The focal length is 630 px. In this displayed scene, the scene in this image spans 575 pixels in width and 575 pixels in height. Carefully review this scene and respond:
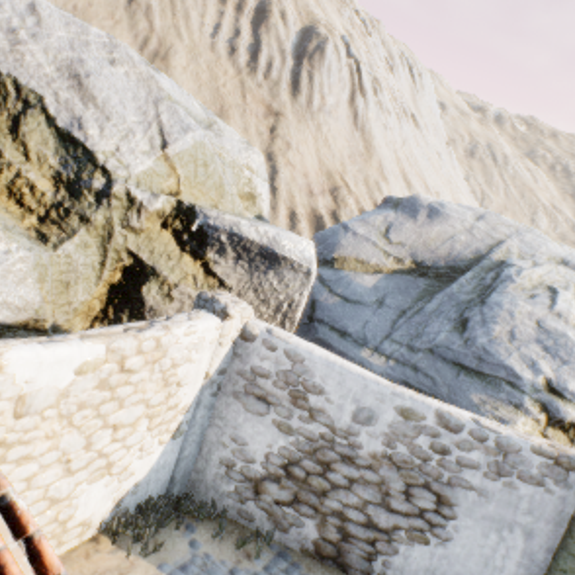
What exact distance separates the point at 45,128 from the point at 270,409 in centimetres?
576

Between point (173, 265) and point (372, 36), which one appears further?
point (372, 36)

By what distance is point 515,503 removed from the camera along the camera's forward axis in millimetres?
8942

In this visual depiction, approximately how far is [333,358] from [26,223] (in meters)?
5.09

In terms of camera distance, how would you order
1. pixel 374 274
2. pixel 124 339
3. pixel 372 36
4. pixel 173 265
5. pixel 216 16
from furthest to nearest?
pixel 372 36 > pixel 216 16 > pixel 374 274 > pixel 173 265 > pixel 124 339

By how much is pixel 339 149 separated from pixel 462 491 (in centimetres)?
2739

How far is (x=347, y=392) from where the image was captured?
9253 millimetres

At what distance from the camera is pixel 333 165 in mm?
33131

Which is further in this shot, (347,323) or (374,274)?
(374,274)

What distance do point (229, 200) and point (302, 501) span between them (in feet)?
22.0

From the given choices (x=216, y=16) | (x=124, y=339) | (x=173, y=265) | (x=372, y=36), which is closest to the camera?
(x=124, y=339)

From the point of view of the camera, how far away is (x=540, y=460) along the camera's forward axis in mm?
8785

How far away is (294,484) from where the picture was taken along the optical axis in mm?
9601

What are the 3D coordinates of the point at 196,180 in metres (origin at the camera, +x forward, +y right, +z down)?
(12.18, -1.80, -2.12)

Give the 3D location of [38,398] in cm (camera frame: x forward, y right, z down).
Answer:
(641, -257, 112)

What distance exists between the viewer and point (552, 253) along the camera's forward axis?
50.6ft

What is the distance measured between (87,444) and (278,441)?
3113 mm

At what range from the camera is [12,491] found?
2.86m

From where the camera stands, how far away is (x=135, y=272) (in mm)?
10419

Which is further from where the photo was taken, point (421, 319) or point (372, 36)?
point (372, 36)

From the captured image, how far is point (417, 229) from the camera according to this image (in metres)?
14.9

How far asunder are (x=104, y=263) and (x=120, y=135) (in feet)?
7.70

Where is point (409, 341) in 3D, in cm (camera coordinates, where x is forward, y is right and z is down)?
(1123, 215, 93)
